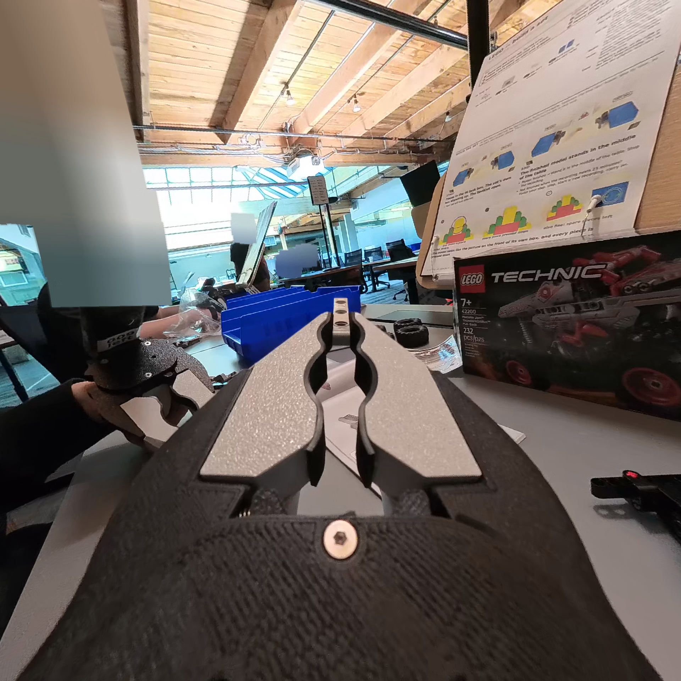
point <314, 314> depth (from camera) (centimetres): 60.6
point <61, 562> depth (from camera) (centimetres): 20.2
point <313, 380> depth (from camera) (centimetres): 10.1
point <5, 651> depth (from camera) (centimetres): 15.4
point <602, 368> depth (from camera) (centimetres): 24.3
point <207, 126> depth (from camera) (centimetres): 467.4
